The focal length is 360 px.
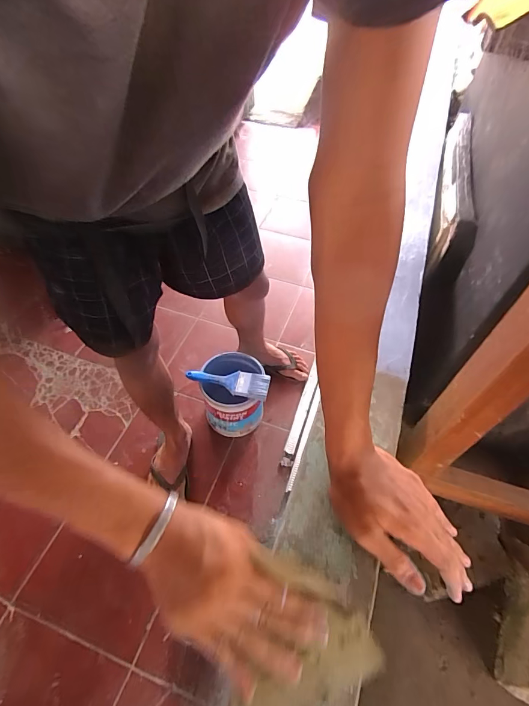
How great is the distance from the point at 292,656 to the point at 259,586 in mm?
61

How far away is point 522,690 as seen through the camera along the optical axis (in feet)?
1.641

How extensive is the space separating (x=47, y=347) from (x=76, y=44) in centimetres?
136.2

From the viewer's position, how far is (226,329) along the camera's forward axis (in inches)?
58.22

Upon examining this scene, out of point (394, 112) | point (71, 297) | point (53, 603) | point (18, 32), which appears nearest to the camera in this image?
point (18, 32)

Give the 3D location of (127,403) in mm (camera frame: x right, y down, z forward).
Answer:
(-446, 166, 1189)

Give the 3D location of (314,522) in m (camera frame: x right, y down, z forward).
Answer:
(0.050, 0.170, 0.365)

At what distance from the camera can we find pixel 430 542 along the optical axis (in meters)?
0.322

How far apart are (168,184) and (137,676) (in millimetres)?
985

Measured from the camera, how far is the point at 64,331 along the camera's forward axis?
1362 millimetres

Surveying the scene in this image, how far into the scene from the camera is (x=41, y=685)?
78.5 cm

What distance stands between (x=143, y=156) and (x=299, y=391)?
99.0cm

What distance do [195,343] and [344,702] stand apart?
118.8 centimetres

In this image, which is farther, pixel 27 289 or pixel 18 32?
pixel 27 289

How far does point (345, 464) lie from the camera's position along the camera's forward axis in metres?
0.351

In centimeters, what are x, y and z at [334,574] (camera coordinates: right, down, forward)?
(6.5, 20.4, 33.7)

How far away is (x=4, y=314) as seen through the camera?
1.372 m

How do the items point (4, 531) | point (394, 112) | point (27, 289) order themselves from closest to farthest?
point (394, 112) → point (4, 531) → point (27, 289)

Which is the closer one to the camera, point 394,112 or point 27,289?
point 394,112

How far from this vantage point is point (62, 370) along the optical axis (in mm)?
1268

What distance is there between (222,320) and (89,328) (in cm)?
91.7

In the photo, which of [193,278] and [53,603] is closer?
[193,278]

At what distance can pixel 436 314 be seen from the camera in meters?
0.652
